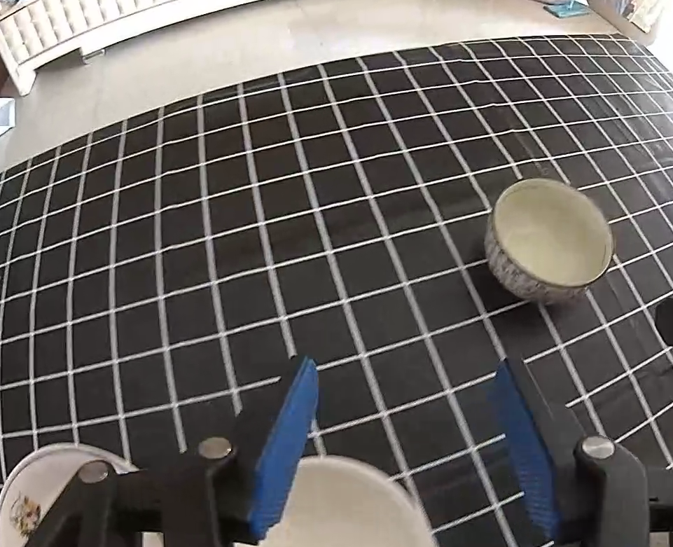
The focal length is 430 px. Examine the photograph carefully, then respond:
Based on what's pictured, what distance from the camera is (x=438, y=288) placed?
13.52 inches

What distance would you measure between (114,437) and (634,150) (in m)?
0.621

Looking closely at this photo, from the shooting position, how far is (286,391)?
3.98 inches

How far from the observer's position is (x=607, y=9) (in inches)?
58.04

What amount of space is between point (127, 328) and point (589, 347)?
0.390 metres

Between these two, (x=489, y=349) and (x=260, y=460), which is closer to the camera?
(x=260, y=460)

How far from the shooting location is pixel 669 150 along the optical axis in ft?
1.361

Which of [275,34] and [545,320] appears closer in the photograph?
[545,320]

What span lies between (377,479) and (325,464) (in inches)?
1.22

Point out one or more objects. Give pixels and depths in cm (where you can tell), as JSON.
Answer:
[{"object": "flower-patterned plate", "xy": [37, 504]}, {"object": "table", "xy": [188, 273], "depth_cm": 36.2}, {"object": "patterned bowl", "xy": [548, 241], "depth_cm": 30.1}]

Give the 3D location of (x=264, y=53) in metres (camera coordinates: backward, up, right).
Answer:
(-1.254, 0.703, -0.256)

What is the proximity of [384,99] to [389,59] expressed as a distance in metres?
0.082

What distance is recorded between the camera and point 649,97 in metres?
0.468

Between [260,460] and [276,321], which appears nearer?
[260,460]

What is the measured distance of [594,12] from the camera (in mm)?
1466

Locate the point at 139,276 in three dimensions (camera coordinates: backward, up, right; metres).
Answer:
(-0.363, -0.004, -0.180)

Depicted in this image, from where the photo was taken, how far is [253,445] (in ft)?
0.273

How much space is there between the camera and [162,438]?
294 millimetres
